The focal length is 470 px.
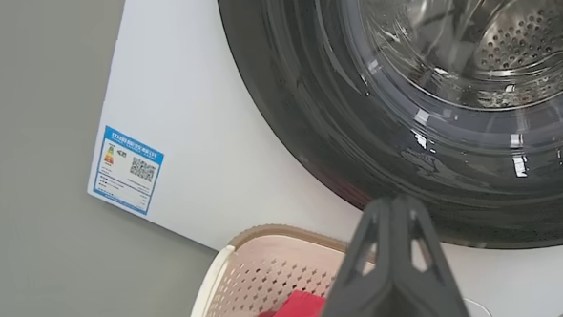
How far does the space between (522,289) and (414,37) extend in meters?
0.32

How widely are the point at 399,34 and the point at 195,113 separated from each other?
20.6 cm

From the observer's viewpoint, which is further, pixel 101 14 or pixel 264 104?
pixel 101 14

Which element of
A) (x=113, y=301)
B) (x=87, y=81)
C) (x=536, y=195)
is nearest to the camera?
(x=536, y=195)

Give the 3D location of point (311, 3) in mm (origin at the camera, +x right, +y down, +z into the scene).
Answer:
(22, -121, 364)

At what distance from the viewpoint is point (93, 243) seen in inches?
20.73

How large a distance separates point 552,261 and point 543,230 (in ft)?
0.31

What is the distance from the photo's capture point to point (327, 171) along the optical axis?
434 millimetres

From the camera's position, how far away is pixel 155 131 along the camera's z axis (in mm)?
501

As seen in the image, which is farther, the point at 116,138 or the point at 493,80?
the point at 116,138

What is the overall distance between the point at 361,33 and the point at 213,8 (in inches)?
4.78

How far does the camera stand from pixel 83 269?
50.3cm

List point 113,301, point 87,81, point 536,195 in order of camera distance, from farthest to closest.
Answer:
1. point 87,81
2. point 113,301
3. point 536,195

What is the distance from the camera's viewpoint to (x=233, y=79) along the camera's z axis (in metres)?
0.44

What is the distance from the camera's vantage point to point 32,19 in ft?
2.34

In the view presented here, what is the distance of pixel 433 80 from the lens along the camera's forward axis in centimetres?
40.4

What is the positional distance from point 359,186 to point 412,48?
5.28 inches

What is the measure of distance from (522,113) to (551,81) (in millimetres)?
39

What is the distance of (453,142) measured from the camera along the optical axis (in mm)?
411

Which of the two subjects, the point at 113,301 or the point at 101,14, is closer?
the point at 113,301

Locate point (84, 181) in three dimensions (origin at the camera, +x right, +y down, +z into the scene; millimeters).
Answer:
(-206, 24, 572)

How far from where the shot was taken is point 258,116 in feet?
1.48

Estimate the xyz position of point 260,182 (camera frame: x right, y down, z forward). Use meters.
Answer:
(-0.020, 0.025, 0.501)
